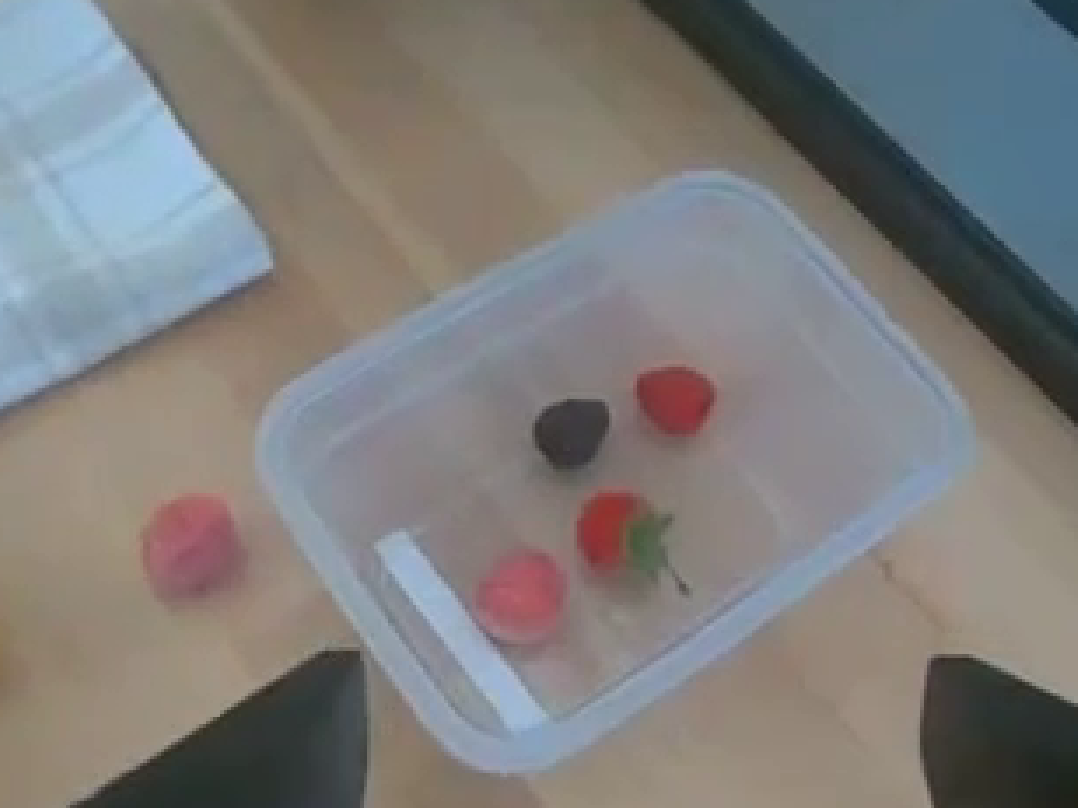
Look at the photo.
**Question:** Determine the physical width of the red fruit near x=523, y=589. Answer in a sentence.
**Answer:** That'd be about 3.0 cm.

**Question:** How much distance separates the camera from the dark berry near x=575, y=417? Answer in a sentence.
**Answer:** It's 38.3 cm away.

